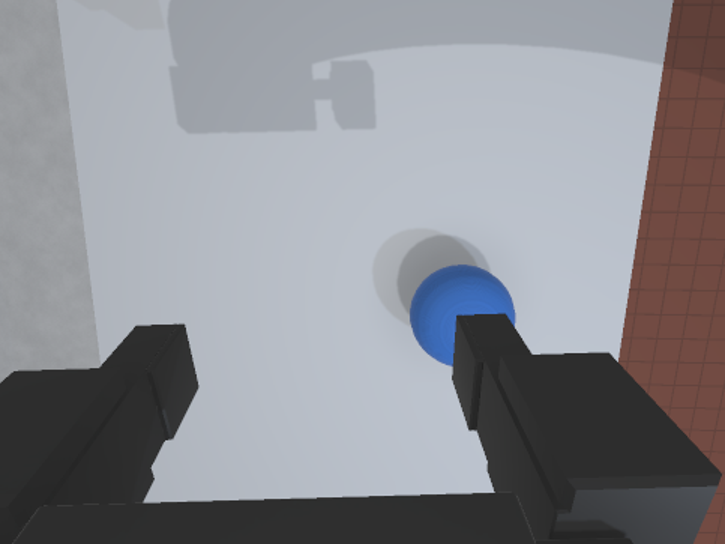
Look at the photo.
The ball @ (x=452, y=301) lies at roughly 25.4 centimeters from the camera.
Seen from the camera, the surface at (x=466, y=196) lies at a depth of 30.0 centimeters.
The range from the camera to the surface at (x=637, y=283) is 31.2 centimeters.
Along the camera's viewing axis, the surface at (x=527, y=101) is 28.6 centimeters out.
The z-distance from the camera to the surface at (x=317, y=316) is 32.0 centimeters.
